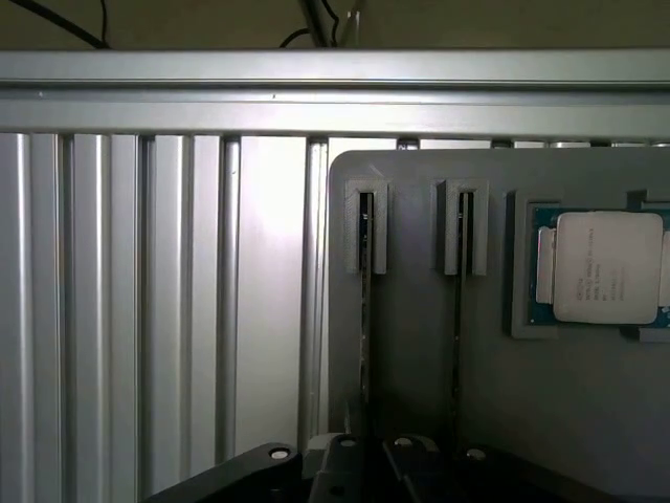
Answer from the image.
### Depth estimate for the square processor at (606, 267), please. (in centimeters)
About 15.2 cm.

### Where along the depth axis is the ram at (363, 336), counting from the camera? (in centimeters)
I'd estimate 17.0 cm.

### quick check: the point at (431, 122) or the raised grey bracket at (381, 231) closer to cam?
The raised grey bracket at (381, 231) is the nearer one.

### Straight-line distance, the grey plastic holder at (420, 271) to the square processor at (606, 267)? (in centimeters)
~6.9 cm

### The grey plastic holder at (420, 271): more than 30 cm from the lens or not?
no

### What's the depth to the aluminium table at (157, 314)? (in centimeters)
Estimated at 19.5 cm.

